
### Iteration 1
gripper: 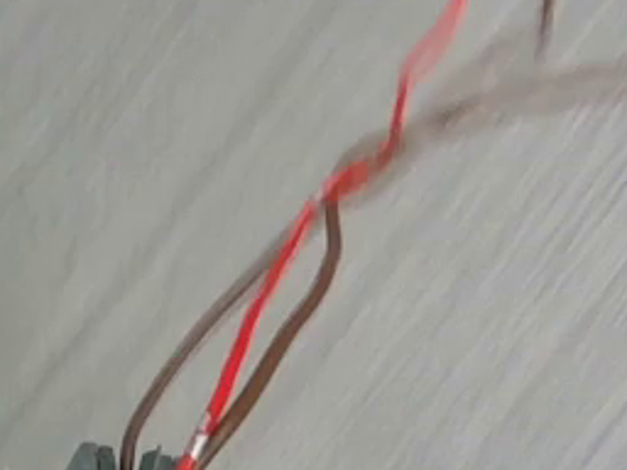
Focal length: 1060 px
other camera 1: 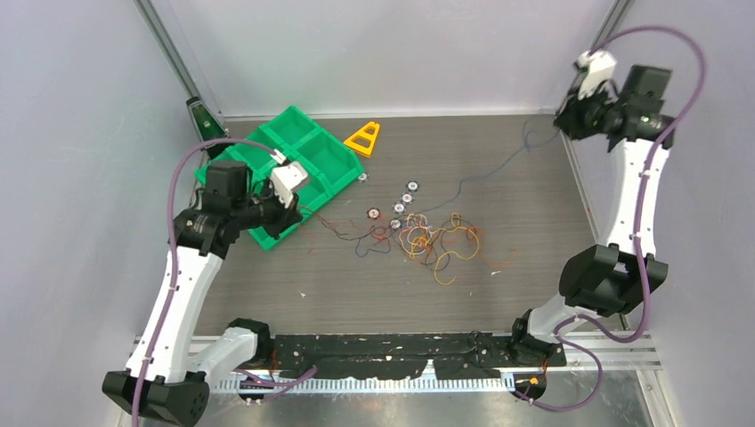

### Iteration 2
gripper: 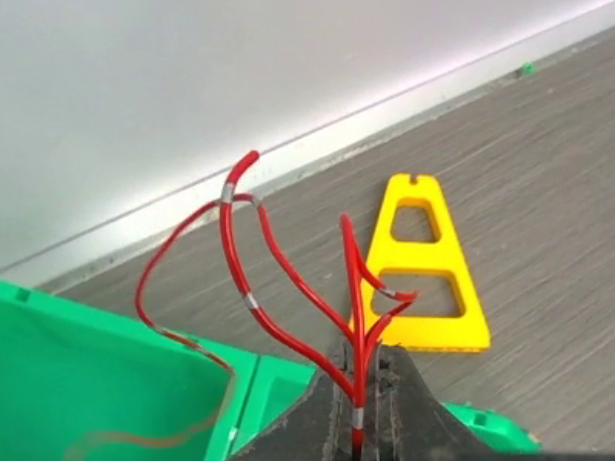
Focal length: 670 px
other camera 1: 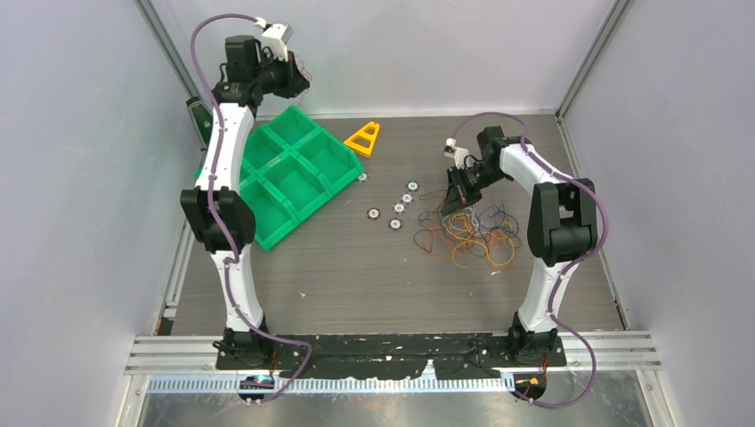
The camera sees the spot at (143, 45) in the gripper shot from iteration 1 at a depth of 354 mm.
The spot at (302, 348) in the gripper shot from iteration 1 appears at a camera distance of 351 mm.
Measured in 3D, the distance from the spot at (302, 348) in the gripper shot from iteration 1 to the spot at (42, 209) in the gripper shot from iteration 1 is 98 mm.
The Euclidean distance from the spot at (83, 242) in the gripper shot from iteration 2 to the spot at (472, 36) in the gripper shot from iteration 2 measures 318 mm.
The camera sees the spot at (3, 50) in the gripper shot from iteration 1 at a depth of 350 mm.
